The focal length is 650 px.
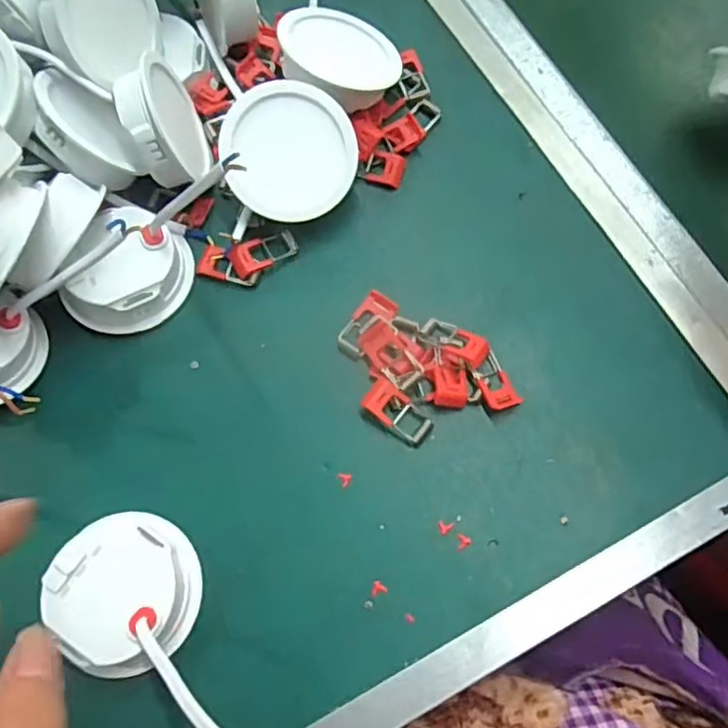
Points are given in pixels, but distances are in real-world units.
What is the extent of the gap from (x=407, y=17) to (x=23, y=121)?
23.9 cm

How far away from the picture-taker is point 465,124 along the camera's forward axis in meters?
0.39

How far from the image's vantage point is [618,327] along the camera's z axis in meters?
0.35

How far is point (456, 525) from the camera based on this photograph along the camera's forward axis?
316mm

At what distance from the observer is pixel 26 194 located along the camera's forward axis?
294 millimetres

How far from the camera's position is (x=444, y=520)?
317 millimetres

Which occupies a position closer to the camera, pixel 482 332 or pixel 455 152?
pixel 482 332

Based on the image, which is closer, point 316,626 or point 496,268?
point 316,626

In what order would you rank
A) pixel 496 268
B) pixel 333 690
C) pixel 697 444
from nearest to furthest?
pixel 333 690, pixel 697 444, pixel 496 268

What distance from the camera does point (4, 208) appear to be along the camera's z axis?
28.7cm

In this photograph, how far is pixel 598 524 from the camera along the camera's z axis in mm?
315

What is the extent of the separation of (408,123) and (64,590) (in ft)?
0.99

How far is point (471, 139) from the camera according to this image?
1.260 feet

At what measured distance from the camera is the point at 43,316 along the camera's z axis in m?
0.35

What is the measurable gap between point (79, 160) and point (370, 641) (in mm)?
280

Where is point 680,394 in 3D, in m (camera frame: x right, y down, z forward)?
(0.165, 0.016, 0.336)

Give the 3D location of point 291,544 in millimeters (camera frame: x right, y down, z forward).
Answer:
(-35, 88, 315)

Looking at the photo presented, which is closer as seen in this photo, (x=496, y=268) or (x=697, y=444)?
(x=697, y=444)

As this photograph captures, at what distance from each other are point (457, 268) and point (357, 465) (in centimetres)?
12.4

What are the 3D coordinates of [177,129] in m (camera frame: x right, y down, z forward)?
(-0.101, -0.127, 0.350)

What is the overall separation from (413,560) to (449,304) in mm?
137

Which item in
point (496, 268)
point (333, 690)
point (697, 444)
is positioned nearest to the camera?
point (333, 690)
